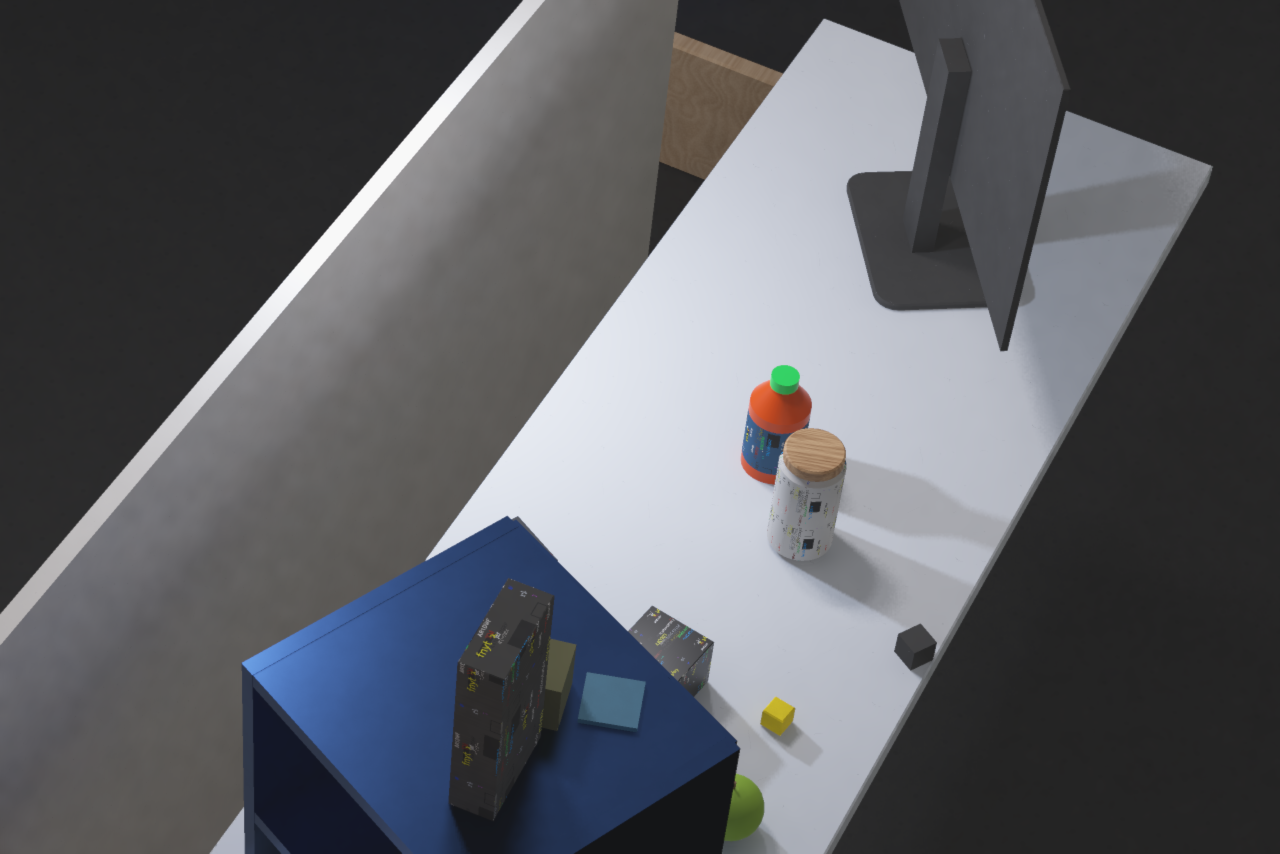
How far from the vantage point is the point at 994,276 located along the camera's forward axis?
10.883 feet

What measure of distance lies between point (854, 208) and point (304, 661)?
3.992ft

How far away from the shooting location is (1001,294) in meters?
3.292

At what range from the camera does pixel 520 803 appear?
2524 mm

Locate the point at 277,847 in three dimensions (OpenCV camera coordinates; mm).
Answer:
(-314, 364, 2723)

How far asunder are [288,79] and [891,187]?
5.560 feet

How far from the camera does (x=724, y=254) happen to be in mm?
3552

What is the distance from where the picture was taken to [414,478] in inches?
146.65

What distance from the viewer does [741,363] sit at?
135.35 inches

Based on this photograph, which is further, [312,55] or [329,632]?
[312,55]

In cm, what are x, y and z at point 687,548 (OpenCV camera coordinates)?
(4.9, 12.6, 325.1)

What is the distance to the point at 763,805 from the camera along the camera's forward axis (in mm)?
2986

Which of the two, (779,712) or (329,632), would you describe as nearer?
(329,632)

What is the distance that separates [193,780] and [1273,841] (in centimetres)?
155.2

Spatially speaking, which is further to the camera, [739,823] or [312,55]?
[312,55]

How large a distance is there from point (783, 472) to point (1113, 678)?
133.7cm

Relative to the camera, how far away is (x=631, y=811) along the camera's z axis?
2.527 m
